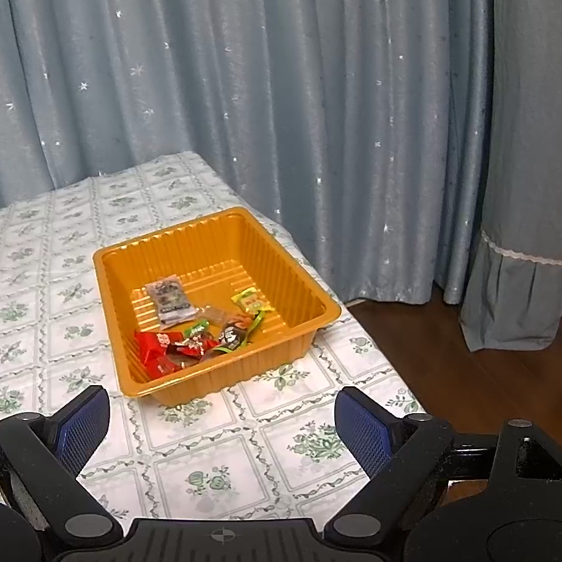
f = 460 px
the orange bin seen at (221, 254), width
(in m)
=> Roughly 0.214 m.
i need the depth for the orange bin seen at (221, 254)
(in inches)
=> Roughly 25.0 in.
